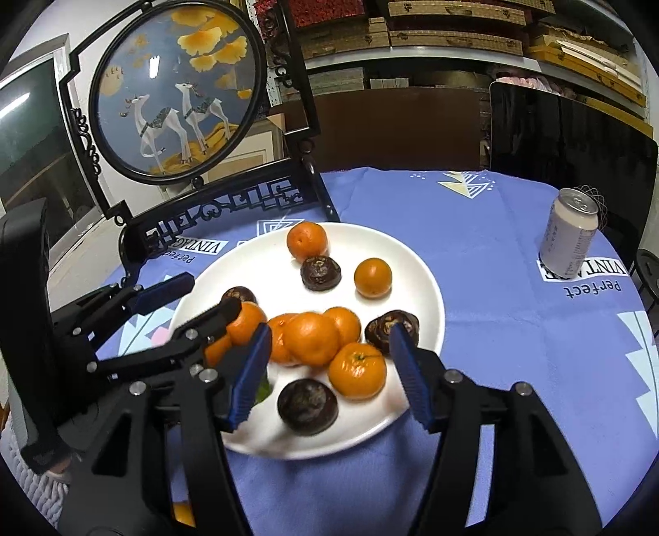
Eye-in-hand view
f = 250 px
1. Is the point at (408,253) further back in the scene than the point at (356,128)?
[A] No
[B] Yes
[A] No
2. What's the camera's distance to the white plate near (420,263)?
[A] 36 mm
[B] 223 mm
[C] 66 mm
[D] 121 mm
[B] 223 mm
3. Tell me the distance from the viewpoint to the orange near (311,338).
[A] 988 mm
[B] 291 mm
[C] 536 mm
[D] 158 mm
[D] 158 mm
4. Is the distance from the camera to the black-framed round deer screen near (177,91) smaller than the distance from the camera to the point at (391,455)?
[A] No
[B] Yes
[A] No
